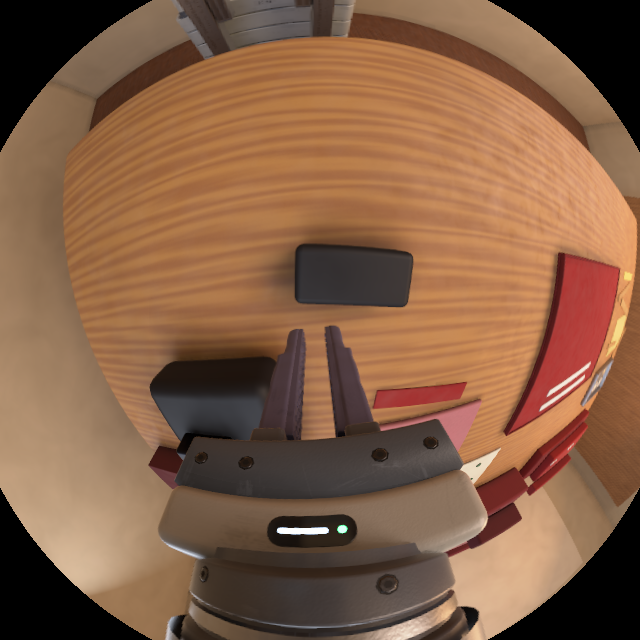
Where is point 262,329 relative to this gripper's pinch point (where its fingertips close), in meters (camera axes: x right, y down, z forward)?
(-0.070, -0.001, 0.106)

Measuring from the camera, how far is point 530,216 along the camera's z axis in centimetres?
21.4

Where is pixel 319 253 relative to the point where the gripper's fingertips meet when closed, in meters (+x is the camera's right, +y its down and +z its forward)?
(0.003, -0.074, 0.026)

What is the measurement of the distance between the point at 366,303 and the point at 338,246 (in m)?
0.06

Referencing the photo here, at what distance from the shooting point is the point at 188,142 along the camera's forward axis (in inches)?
6.97

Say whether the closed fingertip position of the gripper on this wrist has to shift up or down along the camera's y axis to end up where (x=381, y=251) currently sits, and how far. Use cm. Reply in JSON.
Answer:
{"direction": "up", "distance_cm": 7.9}

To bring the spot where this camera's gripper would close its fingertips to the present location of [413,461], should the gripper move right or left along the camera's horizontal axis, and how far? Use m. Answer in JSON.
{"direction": "right", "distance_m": 0.028}

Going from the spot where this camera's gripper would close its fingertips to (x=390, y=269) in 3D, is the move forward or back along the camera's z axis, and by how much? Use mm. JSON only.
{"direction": "forward", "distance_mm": 33}

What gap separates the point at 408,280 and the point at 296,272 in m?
0.11

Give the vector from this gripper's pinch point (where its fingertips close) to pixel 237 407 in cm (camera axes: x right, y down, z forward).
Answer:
(-9.0, 8.6, 5.3)

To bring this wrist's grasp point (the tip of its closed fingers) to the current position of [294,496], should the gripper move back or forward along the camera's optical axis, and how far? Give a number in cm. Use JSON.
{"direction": "back", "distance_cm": 12.8}

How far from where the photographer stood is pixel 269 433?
6.9 cm

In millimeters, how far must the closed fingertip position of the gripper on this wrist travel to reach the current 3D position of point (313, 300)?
54

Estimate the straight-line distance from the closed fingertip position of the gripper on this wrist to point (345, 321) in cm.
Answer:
11.2

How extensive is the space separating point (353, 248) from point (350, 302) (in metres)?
0.05

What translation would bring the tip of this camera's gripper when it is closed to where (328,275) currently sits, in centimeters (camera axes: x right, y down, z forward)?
(1.2, -5.5, 3.4)

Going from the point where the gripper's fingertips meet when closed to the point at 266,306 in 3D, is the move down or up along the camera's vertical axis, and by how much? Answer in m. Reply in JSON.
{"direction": "up", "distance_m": 0.030}

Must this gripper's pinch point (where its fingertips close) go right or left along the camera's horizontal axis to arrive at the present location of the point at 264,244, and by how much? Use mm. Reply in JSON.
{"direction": "left", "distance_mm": 60}

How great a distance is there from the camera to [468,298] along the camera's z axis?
0.871 ft

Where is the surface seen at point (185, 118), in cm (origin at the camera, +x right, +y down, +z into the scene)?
(-18.1, -27.1, 16.0)
